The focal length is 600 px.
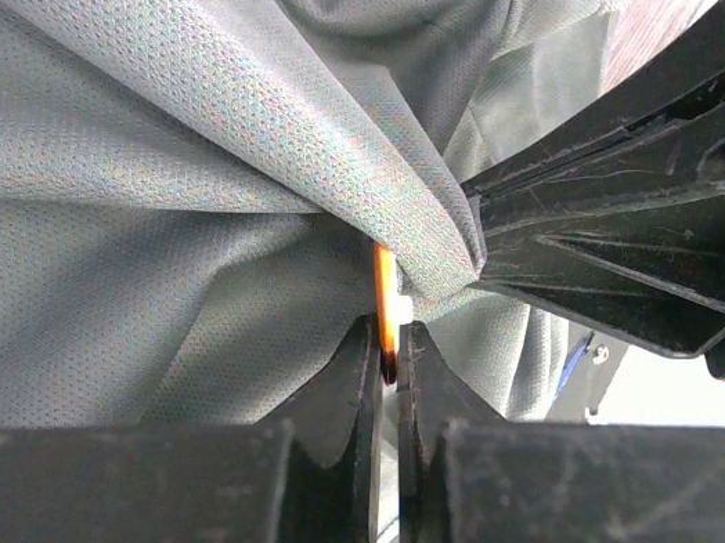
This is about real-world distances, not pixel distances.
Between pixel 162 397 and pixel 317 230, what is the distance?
2.04 inches

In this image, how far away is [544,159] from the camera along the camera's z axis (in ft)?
0.423

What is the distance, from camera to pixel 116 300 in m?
0.127

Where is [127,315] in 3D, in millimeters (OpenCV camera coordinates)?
(-49, 9, 128)

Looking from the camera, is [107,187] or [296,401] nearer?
[296,401]

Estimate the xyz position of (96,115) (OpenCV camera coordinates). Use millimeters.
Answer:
(-51, -30, 116)

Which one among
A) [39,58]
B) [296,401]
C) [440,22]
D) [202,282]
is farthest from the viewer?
[440,22]

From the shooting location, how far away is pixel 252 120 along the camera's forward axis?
0.101 metres

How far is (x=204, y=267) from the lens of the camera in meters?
0.134

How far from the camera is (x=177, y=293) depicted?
0.132 m

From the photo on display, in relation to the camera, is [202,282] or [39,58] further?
[202,282]

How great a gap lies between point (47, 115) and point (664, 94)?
117 mm

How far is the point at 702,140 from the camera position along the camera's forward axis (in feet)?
0.343

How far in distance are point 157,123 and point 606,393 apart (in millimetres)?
302

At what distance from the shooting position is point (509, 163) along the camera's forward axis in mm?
135

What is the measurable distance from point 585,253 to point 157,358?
0.320 ft

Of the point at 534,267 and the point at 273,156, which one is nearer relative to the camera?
the point at 273,156

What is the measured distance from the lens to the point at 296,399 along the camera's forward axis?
3.60 inches

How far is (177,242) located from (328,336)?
41mm

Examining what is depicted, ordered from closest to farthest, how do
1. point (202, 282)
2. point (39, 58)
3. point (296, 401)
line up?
point (296, 401) < point (39, 58) < point (202, 282)

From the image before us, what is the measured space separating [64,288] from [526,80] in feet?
0.525

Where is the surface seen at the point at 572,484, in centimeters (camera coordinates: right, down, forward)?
(1.1, 1.1, 3.1)

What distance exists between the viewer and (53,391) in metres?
0.123
